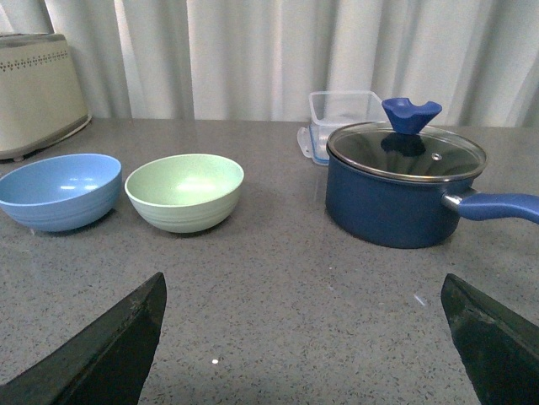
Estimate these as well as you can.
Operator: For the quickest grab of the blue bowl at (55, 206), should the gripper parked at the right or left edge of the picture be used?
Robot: left
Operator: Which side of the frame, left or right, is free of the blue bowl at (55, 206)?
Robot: right
